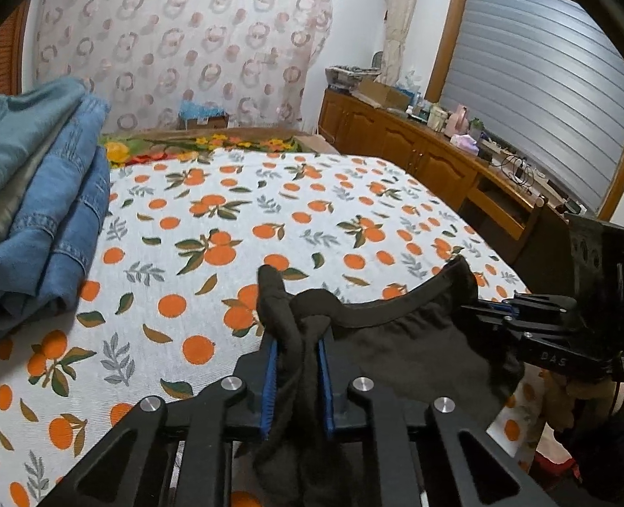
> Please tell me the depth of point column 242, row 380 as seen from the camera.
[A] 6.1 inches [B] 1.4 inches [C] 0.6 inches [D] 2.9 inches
D
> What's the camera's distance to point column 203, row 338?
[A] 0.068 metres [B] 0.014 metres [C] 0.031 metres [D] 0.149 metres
D
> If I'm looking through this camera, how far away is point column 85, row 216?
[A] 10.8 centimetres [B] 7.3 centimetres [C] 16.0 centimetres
C
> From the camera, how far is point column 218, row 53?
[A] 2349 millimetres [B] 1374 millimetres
B
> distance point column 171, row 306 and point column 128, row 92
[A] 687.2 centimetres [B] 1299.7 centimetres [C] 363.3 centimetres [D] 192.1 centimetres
D
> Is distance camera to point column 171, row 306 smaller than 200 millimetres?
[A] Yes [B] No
A
